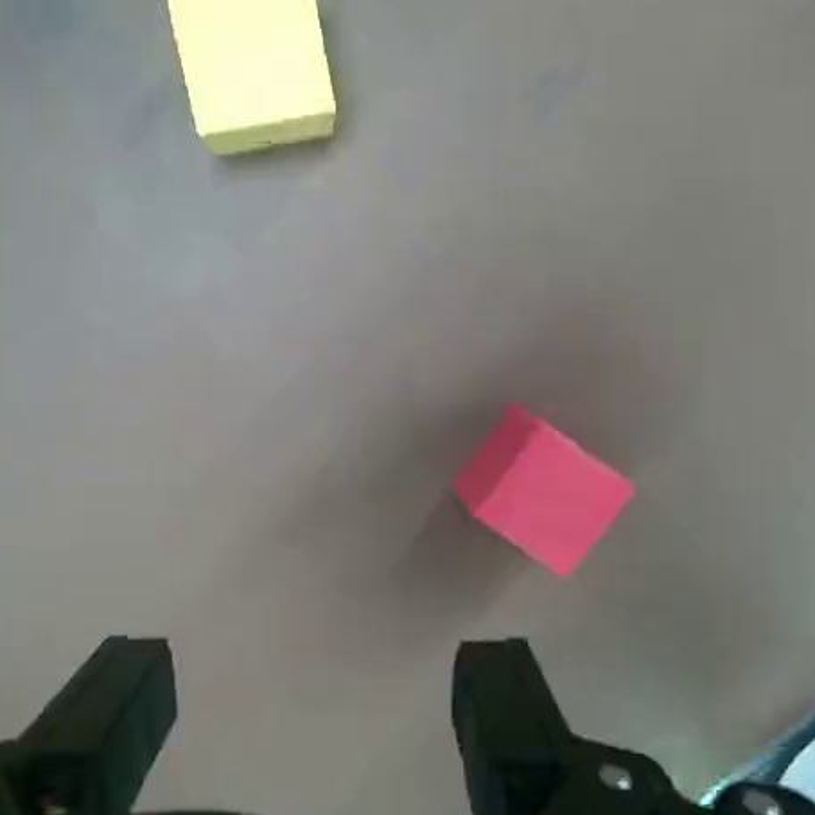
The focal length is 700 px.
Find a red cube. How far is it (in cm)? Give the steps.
Pixel: (543, 489)
Edges: (477, 447), (602, 534)
Apparent span = sqrt((602 - 477)^2 + (534 - 447)^2) = 152 px
Real span: about 8.2 cm
Distance = focal length * real span / apparent span = 700 * 8.2 / 152 = 37.8 cm
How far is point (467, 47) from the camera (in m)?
0.351
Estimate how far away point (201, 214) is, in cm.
36.1
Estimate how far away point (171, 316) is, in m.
0.371
